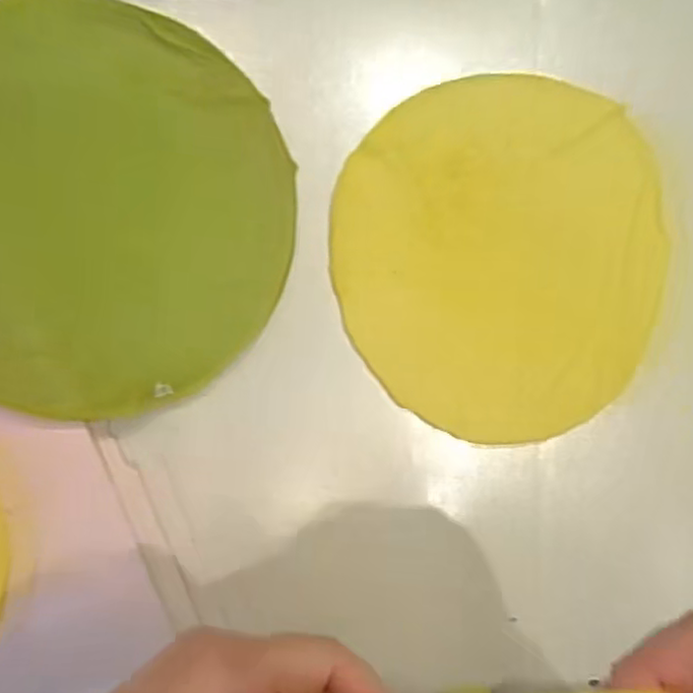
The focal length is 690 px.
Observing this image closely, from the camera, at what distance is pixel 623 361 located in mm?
416

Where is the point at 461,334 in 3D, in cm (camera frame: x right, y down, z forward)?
(6.4, -0.5, 40.0)

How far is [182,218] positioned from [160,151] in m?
0.035

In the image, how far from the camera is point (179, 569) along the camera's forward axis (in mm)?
354

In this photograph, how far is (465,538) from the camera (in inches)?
15.74

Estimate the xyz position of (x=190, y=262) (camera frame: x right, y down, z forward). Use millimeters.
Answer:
(-84, -43, 364)

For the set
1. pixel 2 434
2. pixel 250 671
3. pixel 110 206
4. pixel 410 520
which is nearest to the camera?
pixel 250 671

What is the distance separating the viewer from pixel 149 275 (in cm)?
35.8

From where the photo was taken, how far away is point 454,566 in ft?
1.303

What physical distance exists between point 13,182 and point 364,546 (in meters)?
0.266

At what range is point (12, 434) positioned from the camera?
0.322 m

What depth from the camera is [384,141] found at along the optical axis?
1.279 ft

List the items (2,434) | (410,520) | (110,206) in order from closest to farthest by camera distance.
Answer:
1. (2,434)
2. (110,206)
3. (410,520)

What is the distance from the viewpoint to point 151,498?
0.356 m

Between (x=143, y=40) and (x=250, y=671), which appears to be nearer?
(x=250, y=671)

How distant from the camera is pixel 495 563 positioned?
0.402 metres

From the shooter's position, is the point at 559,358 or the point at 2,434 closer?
the point at 2,434

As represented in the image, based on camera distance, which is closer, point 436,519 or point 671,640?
point 671,640

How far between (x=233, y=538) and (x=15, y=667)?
0.126 metres

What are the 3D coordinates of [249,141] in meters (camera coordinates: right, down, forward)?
(-0.052, -0.105, 0.367)

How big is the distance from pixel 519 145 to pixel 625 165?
0.063 metres

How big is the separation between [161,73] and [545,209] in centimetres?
22.5

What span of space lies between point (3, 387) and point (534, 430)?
28.9 centimetres
